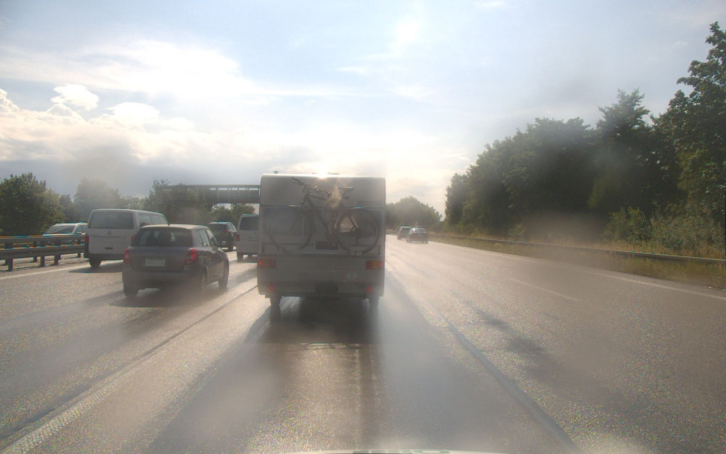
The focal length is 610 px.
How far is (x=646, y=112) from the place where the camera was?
129ft

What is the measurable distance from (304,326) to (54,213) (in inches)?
2962

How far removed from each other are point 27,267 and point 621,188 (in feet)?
98.4

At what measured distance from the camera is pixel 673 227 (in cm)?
2715

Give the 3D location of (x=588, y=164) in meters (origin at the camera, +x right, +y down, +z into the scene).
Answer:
(14.39, -3.69, 39.96)

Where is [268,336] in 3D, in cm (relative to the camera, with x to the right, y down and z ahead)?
(-140, 151, 854)

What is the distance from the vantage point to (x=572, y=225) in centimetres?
3728

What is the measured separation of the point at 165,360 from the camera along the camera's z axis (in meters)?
6.80

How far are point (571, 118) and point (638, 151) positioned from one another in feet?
20.3

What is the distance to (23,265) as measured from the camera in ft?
76.5

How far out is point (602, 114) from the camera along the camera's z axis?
38.7 meters

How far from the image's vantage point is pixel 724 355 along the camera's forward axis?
7.57 metres

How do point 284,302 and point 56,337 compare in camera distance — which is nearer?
point 56,337

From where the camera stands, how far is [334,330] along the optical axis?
9608 mm

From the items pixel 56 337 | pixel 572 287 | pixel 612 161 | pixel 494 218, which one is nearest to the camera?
pixel 56 337

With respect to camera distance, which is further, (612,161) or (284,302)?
(612,161)

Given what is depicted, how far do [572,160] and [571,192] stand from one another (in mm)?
2042

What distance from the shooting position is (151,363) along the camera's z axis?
6.77 meters

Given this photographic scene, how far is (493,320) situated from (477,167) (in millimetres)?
52819

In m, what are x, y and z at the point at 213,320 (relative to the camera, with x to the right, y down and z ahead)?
(-2.43, 1.45, 9.56)

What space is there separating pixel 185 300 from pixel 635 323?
832cm

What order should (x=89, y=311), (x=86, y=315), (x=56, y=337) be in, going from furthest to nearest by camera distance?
(x=89, y=311)
(x=86, y=315)
(x=56, y=337)

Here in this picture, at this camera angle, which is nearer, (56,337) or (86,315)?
(56,337)
